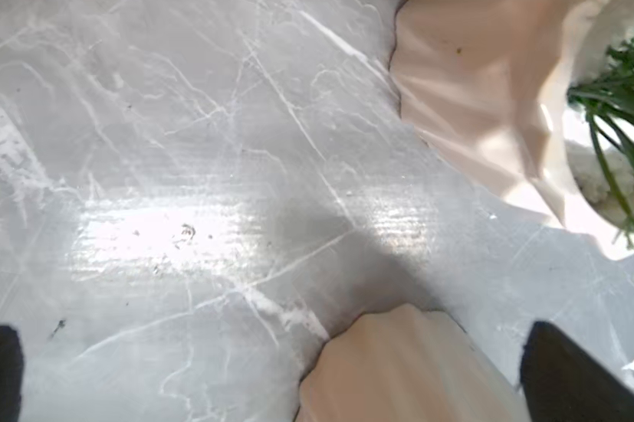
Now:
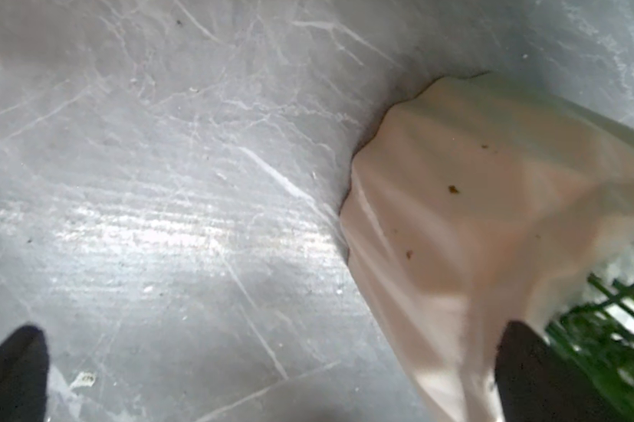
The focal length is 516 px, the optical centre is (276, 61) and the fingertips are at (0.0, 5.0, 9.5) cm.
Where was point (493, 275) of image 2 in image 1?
[533, 30]
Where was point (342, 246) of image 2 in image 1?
[393, 97]
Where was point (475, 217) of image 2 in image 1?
out of view
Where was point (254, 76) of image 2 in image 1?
out of view
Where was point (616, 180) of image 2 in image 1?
out of view
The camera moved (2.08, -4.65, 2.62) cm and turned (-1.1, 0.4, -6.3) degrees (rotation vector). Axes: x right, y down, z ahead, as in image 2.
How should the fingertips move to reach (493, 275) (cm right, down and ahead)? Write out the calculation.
Same point in image 1: (533, 30)
Lens distortion: small
Corrected for the turn = (533, 30) rotated by (1.1, -0.4, 6.3) degrees = (531, 48)
Disparity in y = 48 - 275 = -227 px
Pixels from centre = 48 - 61 = -13 px
Depth = (focal length · move down - pixels from centre · move ahead) / disparity = (516 · (-4.65) - (-13) · 2.62) / (-227) = (-2399.4 - (-34.06)) / (-227) = -2365.34 / (-227) = 10.4 cm
Right of the camera ≈ 4.4 cm
Down from the camera ≈ 4.0 cm
From the fingertips = (right, down, depth) - fingertips = (4.4, 4.0, 10.4) - (0.0, 5.0, 9.5) = (4.4, -1.0, 0.9) cm
Is that point where the fingertips would close? maybe
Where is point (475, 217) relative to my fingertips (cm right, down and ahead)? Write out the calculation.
Same point in image 1: out of view, so can't triangulate
Estimated depth ≈ 12.0 cm
Right of the camera ≈ 4.6 cm
Down from the camera ≈ 3.4 cm
From the fingertips = (right, down, depth) - fingertips = (4.6, 3.4, 12.0) - (0.0, 5.0, 9.5) = (4.6, -1.6, 2.5) cm
Is that point where the fingertips would close? no
